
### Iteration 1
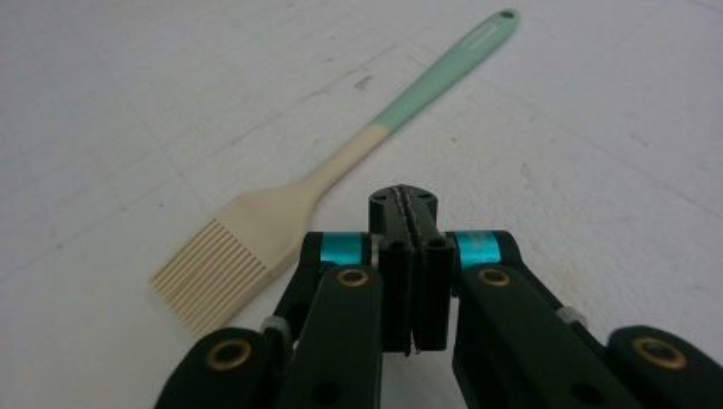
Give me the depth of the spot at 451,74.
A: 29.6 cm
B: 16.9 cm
B
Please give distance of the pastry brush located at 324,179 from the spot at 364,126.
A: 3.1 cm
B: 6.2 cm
A
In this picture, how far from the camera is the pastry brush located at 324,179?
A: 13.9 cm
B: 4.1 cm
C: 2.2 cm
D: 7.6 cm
A
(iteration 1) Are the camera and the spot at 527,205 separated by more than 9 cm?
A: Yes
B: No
A

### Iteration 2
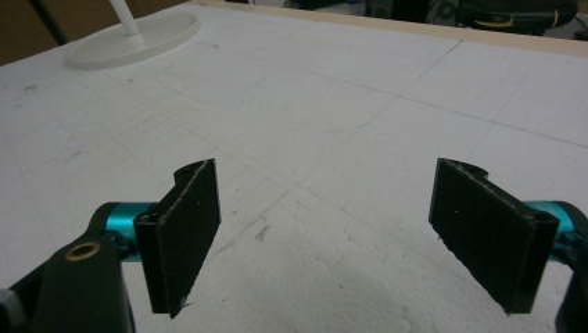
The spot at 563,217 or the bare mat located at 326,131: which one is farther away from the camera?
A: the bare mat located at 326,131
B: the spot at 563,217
A
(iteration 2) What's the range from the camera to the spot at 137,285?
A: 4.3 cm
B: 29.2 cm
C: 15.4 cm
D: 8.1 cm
C
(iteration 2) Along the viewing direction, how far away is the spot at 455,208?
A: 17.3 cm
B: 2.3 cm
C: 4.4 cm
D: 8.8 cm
D
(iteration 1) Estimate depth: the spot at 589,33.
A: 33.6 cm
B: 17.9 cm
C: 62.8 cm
B
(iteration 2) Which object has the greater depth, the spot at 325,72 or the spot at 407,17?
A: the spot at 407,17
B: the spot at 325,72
A
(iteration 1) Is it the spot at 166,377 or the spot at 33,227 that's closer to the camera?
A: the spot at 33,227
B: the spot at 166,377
B
